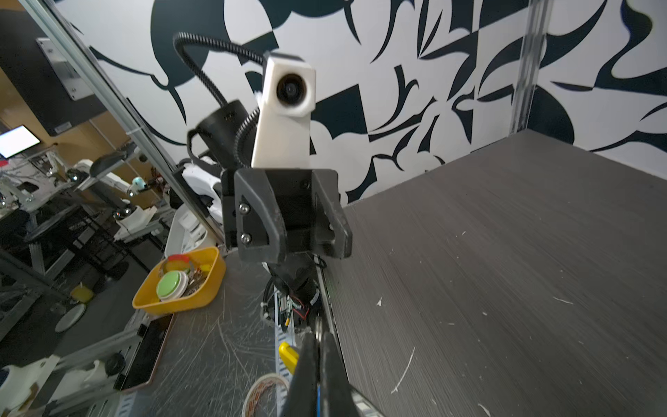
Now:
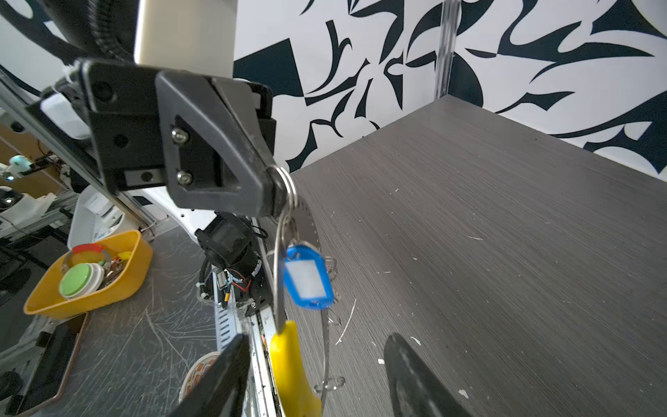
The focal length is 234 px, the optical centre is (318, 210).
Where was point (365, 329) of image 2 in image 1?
[424, 383]
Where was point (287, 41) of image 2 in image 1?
[356, 86]
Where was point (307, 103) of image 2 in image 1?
[371, 140]
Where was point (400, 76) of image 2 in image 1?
[470, 111]
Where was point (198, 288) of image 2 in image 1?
[261, 307]
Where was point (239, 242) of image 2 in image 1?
[301, 271]
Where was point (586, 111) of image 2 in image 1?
out of view
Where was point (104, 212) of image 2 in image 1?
[192, 228]
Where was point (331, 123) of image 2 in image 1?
[393, 158]
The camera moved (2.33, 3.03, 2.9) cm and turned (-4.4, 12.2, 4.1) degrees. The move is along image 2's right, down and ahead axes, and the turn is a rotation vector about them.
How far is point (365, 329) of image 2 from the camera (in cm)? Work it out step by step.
Match in image 1: (424, 383)
Lens distortion: small, but non-square pixels can throw off triangulation
Depth ≈ 38.1 cm
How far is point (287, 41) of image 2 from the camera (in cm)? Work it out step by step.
Match in image 1: (356, 86)
Lens distortion: small, but non-square pixels can throw off triangulation
Depth ≈ 57.3 cm
